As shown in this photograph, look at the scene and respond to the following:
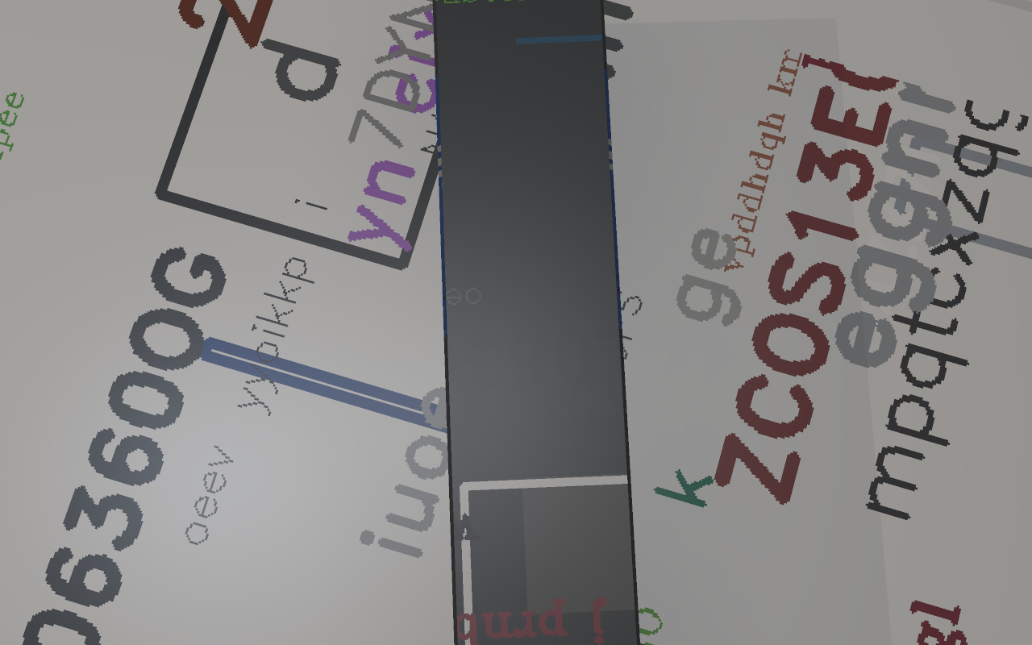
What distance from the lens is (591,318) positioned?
30.8 cm

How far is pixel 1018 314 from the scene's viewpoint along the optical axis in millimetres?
352

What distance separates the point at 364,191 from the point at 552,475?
9.9 centimetres

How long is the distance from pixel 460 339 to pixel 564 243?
3.2cm

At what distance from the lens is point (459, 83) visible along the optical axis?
1.042ft

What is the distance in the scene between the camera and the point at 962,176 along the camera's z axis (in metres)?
0.359

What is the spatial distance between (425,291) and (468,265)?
0.148ft

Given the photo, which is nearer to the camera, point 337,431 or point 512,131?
point 512,131

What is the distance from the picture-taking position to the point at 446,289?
1.014 feet

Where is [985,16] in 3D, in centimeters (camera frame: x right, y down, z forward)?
(12.3, -8.0, 36.7)

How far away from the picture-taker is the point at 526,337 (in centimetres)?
30.7

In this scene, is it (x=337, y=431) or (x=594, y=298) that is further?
(x=337, y=431)

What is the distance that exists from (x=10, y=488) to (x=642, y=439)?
0.511 feet

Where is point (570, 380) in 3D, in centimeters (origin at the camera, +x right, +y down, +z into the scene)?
(1.2, 1.3, 30.5)

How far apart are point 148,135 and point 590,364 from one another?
136 millimetres

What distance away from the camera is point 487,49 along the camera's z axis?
31.9 centimetres

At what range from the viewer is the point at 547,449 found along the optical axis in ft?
0.992

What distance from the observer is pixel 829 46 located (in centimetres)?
36.5

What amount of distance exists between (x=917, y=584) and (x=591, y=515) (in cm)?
9.3

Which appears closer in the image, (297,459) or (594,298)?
(594,298)

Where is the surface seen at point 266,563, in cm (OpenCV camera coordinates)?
(-6.1, 5.9, 34.1)
